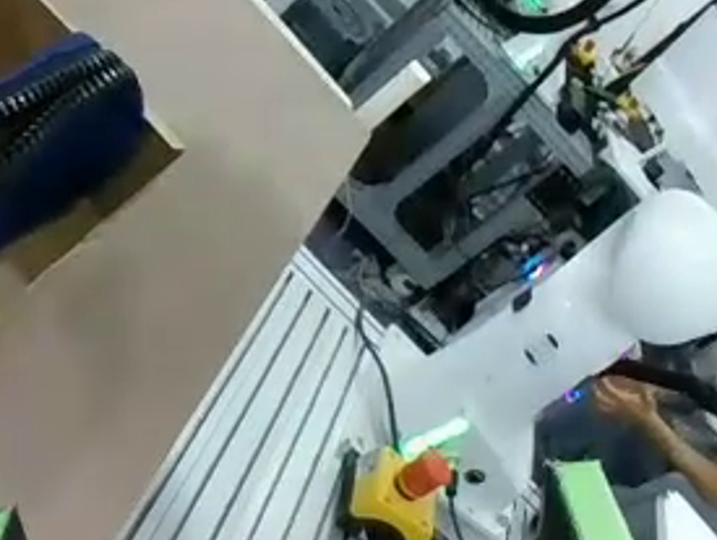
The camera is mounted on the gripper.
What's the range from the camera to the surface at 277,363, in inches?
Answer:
I'd estimate 36.5 inches.
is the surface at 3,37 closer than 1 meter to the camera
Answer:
Yes.
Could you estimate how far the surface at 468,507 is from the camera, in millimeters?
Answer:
989 millimeters from the camera.
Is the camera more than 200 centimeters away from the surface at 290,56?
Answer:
No.
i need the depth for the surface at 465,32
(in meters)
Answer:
The depth is 2.387 meters.
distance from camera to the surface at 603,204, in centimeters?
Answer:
Roughly 270.1 centimeters.
